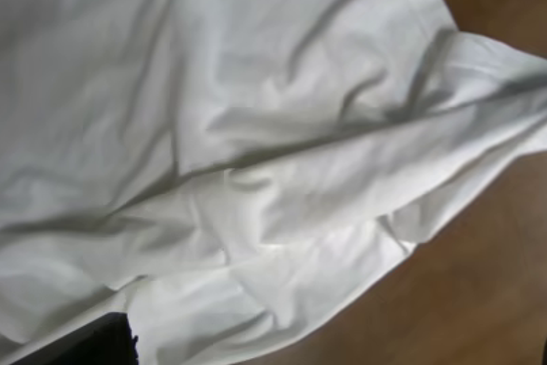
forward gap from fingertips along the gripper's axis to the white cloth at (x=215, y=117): 8.7 inches
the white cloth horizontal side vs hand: left
